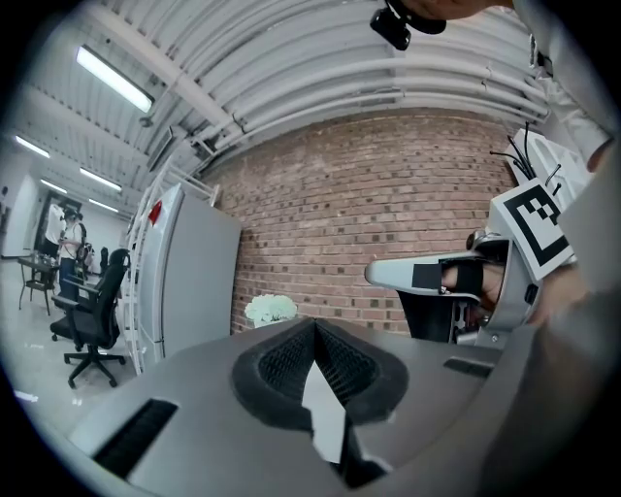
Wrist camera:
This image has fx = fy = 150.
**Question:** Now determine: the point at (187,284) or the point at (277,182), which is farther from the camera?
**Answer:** the point at (277,182)

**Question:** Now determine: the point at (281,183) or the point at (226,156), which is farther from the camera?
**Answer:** the point at (226,156)

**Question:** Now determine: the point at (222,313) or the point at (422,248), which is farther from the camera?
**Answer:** the point at (222,313)

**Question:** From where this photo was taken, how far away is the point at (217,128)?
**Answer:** 44.8 inches

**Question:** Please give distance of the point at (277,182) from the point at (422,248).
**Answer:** 45.3 inches

